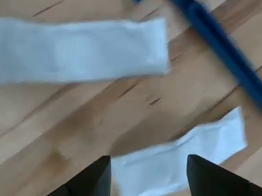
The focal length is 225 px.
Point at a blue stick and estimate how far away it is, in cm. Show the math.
Location: (228, 56)
Edge pixels: (222, 62), (238, 48)
Size in the image = √((238 - 222)² + (62 - 48)²) = 21 px
Real size ≈ 1.1 cm
Depth = focal length × real size / size in the image = 225 × 1.1 / 21 = 11.8 cm
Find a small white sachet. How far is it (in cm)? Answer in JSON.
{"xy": [178, 164], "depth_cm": 12.4}
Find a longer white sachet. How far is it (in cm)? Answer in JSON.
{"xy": [74, 51], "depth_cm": 10.7}
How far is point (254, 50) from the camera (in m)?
0.133
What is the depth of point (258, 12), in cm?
13.1
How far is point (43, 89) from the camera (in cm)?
10.7
